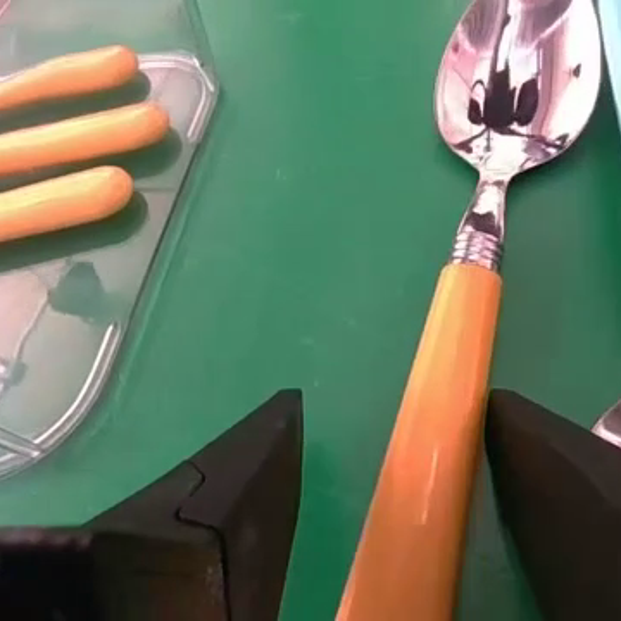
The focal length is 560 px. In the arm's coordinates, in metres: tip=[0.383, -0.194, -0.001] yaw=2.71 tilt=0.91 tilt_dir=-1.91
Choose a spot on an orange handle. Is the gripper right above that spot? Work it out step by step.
Orange handle: pixel (437, 414)
Where the gripper would land: (398, 413)
Gap right in the image ≈ 0.007 m
Gap up in the image ≈ -0.004 m
Image right, in the arm's axes = (cos(yaw), sin(yaw)) = (cos(2.71), sin(2.71)) = (-0.908, 0.418)
Image up, in the arm's axes = (-sin(yaw), cos(yaw)) = (-0.418, -0.908)
Move = gap right × image right + gap up × image up = 0.007 × (-0.908, 0.418) + (-0.004) × (-0.418, -0.908) = (-0.005, 0.007) m
Goal = tip + move = (0.383, -0.194) + (-0.005, 0.007) = (0.378, -0.187) m
Length of the move = √((-0.005)² + 0.007²) = 0.009 m
Lined up (within 0.02 m)? 0.009 < 0.02, so yes
